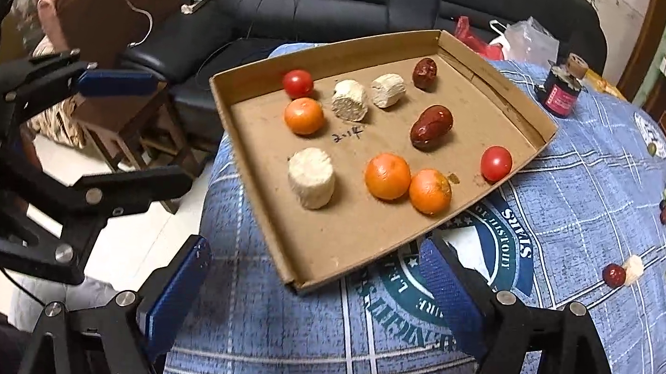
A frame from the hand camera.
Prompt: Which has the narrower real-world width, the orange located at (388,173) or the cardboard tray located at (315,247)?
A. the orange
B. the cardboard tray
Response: A

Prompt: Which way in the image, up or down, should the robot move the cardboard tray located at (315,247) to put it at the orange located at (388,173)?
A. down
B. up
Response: B

